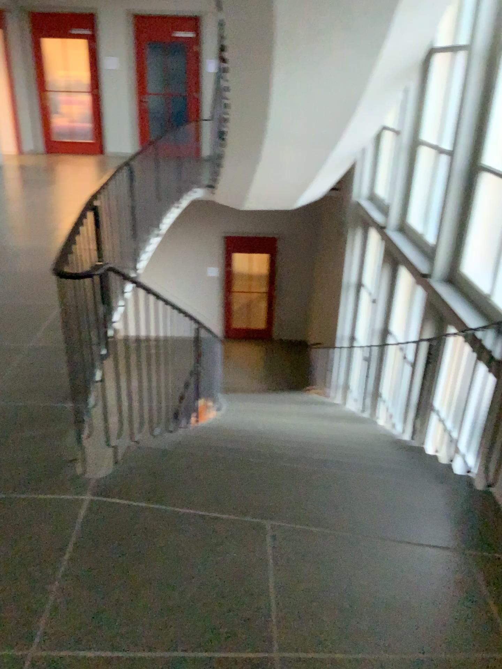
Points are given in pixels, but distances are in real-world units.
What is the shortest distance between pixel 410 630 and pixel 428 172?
3.97 metres

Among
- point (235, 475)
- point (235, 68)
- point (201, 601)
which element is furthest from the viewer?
point (235, 68)

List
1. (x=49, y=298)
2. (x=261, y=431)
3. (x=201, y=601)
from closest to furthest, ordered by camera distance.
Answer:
(x=201, y=601)
(x=261, y=431)
(x=49, y=298)

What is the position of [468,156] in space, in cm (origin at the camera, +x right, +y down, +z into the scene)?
(168, -131, 431)

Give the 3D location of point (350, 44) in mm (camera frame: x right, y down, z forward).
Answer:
(718, -2022, 3998)

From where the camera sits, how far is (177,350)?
3.28 metres

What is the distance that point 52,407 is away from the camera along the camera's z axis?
2.84m

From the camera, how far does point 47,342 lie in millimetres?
3533

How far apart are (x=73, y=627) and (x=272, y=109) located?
4333 mm

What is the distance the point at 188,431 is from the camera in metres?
3.14

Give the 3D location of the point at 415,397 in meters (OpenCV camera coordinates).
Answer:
(1.37, 0.58, 4.61)

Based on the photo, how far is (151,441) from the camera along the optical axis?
275 cm

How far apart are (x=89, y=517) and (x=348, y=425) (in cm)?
258

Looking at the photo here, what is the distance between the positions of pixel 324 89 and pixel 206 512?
3.67 meters

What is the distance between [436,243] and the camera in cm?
465

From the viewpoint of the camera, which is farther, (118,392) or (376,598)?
(118,392)

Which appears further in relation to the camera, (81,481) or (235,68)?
(235,68)

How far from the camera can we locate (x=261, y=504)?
2.24 meters

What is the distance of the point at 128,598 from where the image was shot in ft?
5.98

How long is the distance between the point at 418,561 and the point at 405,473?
666 millimetres

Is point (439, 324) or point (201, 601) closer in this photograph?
point (201, 601)

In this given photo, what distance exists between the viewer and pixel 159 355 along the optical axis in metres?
3.02

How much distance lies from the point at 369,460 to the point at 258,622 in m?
1.34
